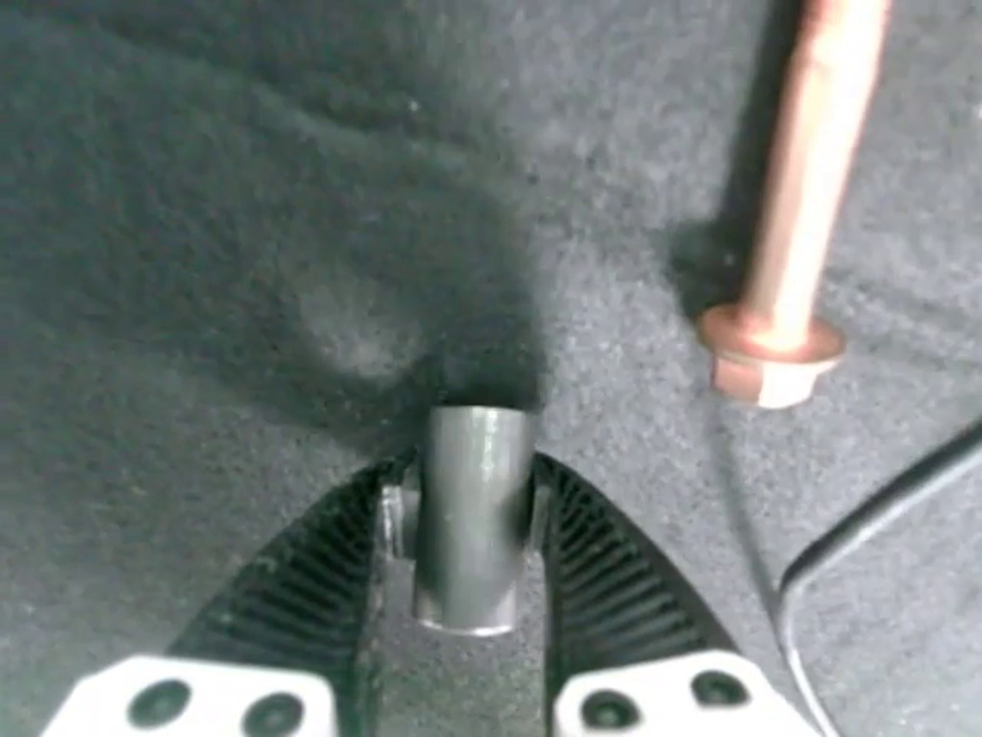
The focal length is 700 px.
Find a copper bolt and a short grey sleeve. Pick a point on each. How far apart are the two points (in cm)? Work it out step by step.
Copper bolt: pixel (798, 171), depth ≈ 10.5 cm
Short grey sleeve: pixel (471, 538), depth ≈ 11.5 cm
Offset across the image ≈ 7.6 cm
Depth offset = 11.5 − 10.5 = 1.0 cm
Distance = √(offset across the image² + depth offset²) = √(7.6² + 1.0²) = 7.7 cm
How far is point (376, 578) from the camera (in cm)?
10.1
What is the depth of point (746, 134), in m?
0.11
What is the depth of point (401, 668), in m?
0.18
